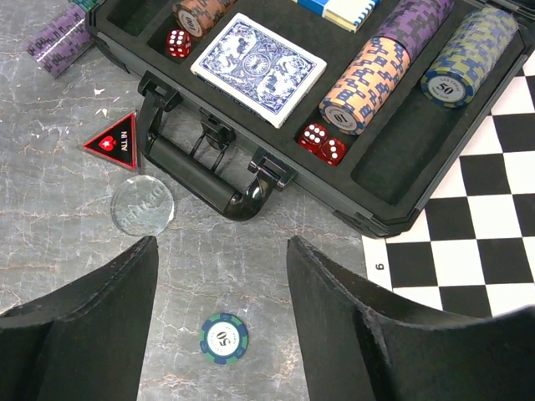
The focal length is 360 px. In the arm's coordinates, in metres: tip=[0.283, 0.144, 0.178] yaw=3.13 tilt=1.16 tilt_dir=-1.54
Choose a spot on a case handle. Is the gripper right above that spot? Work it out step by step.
Case handle: at (238, 205)
Spot straight below the gripper: (241, 274)
Gap right in the image ≈ -0.001 m
Gap up in the image ≈ 0.055 m
Image right, in the arm's axes = (cos(yaw), sin(yaw)) = (cos(3.13), sin(3.13)) = (-1.000, 0.012)
Image up, in the arm's axes = (-sin(yaw), cos(yaw)) = (-0.012, -1.000)
Move = gap right × image right + gap up × image up = -0.001 × (-1.000, 0.012) + 0.055 × (-0.012, -1.000) = (0.000, -0.055) m
Target = tip + move = (0.283, 0.144) + (0.000, -0.055) = (0.283, 0.089) m
Length of the move = √(0.000² + (-0.055)²) = 0.055 m
Lined up (within 0.02 m)? 0.055 ≥ 0.02, so no
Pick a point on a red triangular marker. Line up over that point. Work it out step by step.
Red triangular marker: at (110, 145)
Spot straight below the gripper: (241, 274)
Gap right in the image ≈ -0.123 m
Gap up in the image ≈ 0.121 m
Image right, in the arm's axes = (cos(yaw), sin(yaw)) = (cos(3.13), sin(3.13)) = (-1.000, 0.012)
Image up, in the arm's axes = (-sin(yaw), cos(yaw)) = (-0.012, -1.000)
Move = gap right × image right + gap up × image up = -0.123 × (-1.000, 0.012) + 0.121 × (-0.012, -1.000) = (0.122, -0.122) m
Target = tip + move = (0.283, 0.144) + (0.122, -0.122) = (0.405, 0.022) m
Length of the move = √(0.122² + (-0.122)²) = 0.173 m
Already lined up (within 0.02 m)? 0.173 ≥ 0.02, so no
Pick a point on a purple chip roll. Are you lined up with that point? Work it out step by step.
Purple chip roll: at (61, 42)
Spot straight below the gripper: (241, 274)
Gap right in the image ≈ -0.171 m
Gap up in the image ≈ 0.219 m
Image right, in the arm's axes = (cos(yaw), sin(yaw)) = (cos(3.13), sin(3.13)) = (-1.000, 0.012)
Image up, in the arm's axes = (-sin(yaw), cos(yaw)) = (-0.012, -1.000)
Move = gap right × image right + gap up × image up = -0.171 × (-1.000, 0.012) + 0.219 × (-0.012, -1.000) = (0.168, -0.221) m
Target = tip + move = (0.283, 0.144) + (0.168, -0.221) = (0.451, -0.077) m
Length of the move = √(0.168² + (-0.221)²) = 0.278 m
Lined up (within 0.02 m)? 0.278 ≥ 0.02, so no
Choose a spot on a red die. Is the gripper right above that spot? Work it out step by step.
Red die: at (179, 39)
Spot straight below the gripper: (241, 274)
Gap right in the image ≈ -0.050 m
Gap up in the image ≈ 0.200 m
Image right, in the arm's axes = (cos(yaw), sin(yaw)) = (cos(3.13), sin(3.13)) = (-1.000, 0.012)
Image up, in the arm's axes = (-sin(yaw), cos(yaw)) = (-0.012, -1.000)
Move = gap right × image right + gap up × image up = -0.050 × (-1.000, 0.012) + 0.200 × (-0.012, -1.000) = (0.048, -0.201) m
Target = tip + move = (0.283, 0.144) + (0.048, -0.201) = (0.331, -0.057) m
Length of the move = √(0.048² + (-0.201)²) = 0.207 m
Lined up (within 0.02 m)? 0.207 ≥ 0.02, so no
